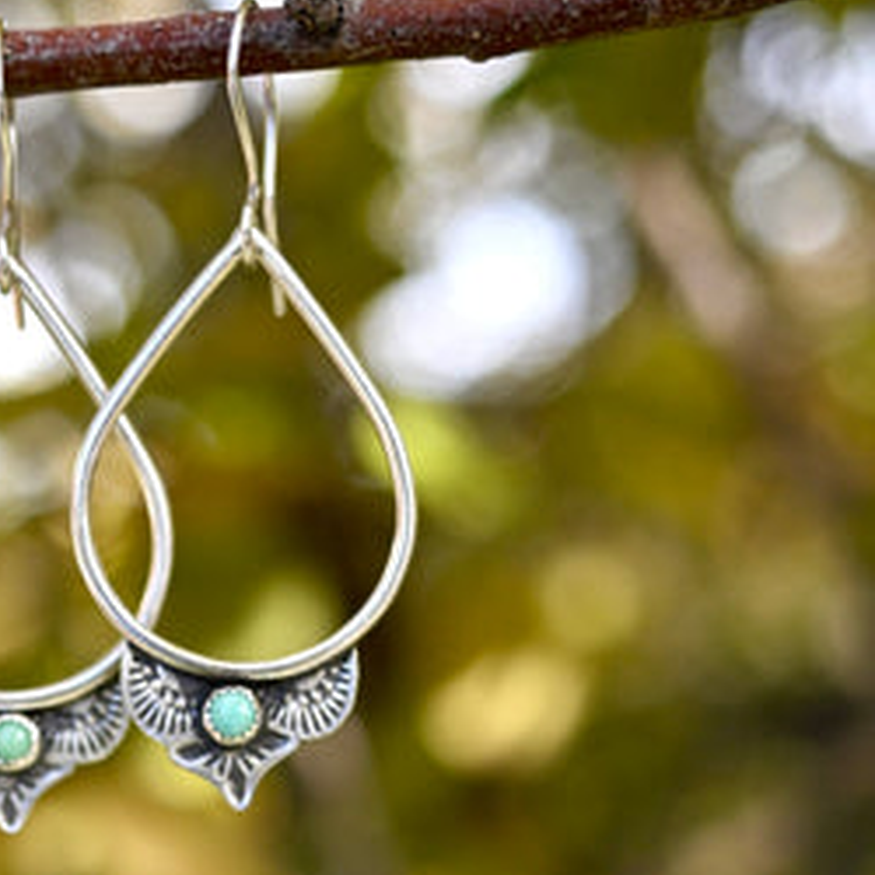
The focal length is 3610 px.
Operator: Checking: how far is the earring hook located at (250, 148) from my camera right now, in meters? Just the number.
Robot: 0.228
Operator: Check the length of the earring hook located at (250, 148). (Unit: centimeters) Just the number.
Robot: 2.1
